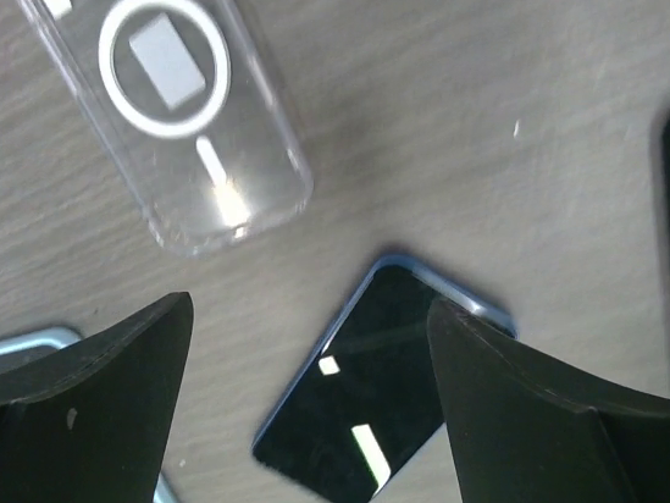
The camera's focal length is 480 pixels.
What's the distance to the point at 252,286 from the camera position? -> Roughly 223 millimetres
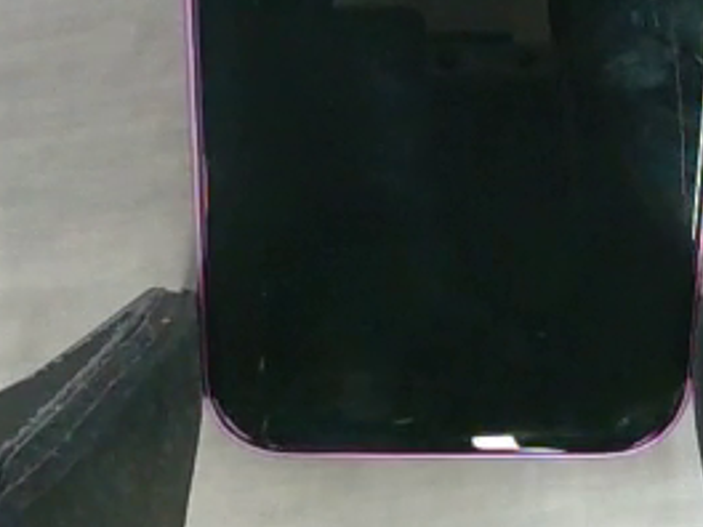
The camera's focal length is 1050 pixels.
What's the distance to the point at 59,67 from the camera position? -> Roughly 153 millimetres
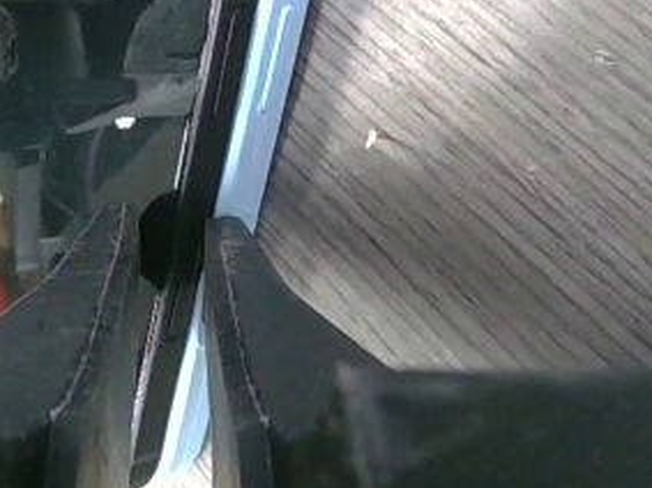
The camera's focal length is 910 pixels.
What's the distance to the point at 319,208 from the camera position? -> Roughly 147 millimetres
